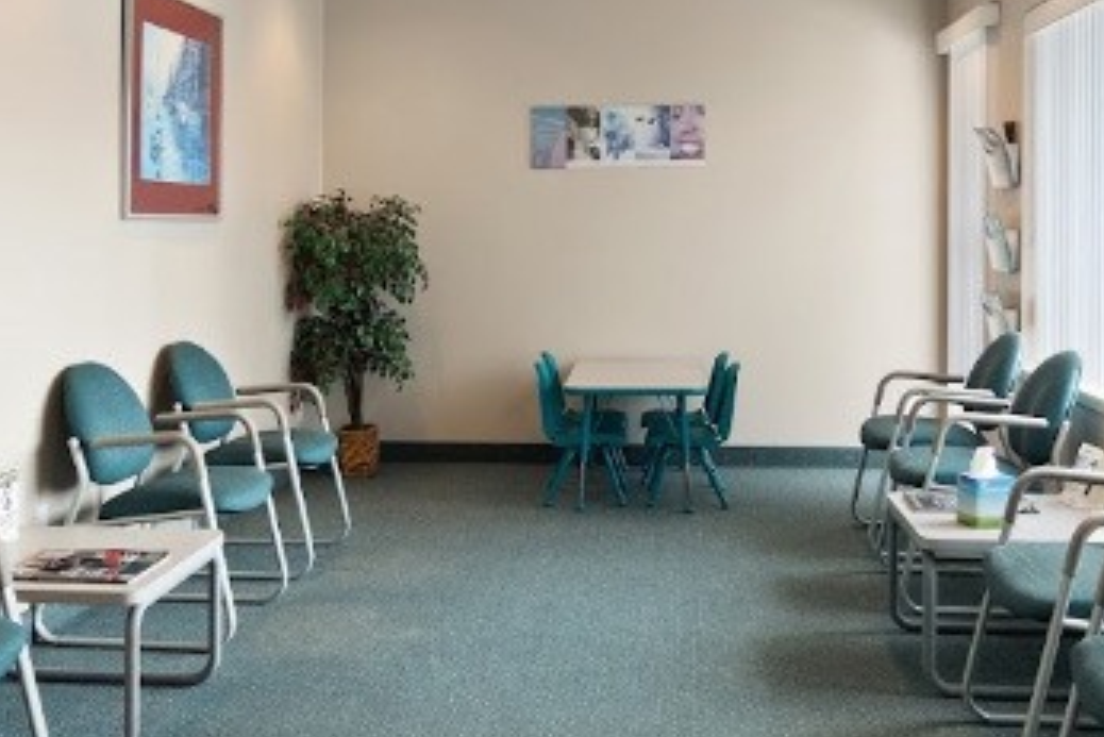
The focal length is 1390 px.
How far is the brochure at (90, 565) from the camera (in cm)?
357.8
